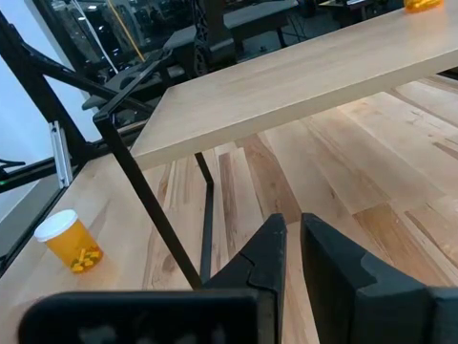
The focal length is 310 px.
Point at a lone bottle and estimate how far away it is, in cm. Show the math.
Location: (71, 242)
Endpoints: (50, 217), (86, 270)
Size in the image = sqrt((86 - 50)**2 + (270 - 217)**2) = 64 px
Physical size ~ 7.3 cm
Depth = focal length * physical size / size in the image = 310 * 7.3 / 64 = 35.4 cm
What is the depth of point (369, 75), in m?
0.208
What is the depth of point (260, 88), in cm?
25.8
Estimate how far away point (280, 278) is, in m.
0.067
